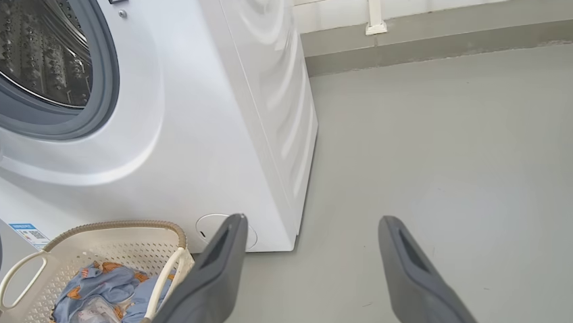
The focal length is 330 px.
> Tell me if pixel (x=153, y=92) is farther away than the basket at (x=115, y=225).
1. No 2. Yes
1
> Please give distance of pixel (x=428, y=112) from pixel (x=359, y=224).
1. 17 cm 2. 38 cm
2
> Quick one: depth of the clothes at (x=99, y=287)?
1. 34 cm 2. 51 cm
2
> Report the point-to-point distance between pixel (x=80, y=168) and the washing machine at (x=195, y=95).
1. 28 cm 2. 18 cm
1
> The washing machine at (x=195, y=95) — depth?
1. 6 cm 2. 39 cm 3. 11 cm 4. 21 cm
2
> what is distance of pixel (x=188, y=4) to the camera
1. 33 cm 2. 63 cm 3. 120 cm
1
> I'm trying to figure out if pixel (x=80, y=168) or pixel (x=146, y=81) is closer to the camera. Which?
1. pixel (x=146, y=81) 2. pixel (x=80, y=168)
1
> Estimate the camera's range to pixel (x=359, y=224).
1. 19 cm 2. 58 cm 3. 33 cm
2
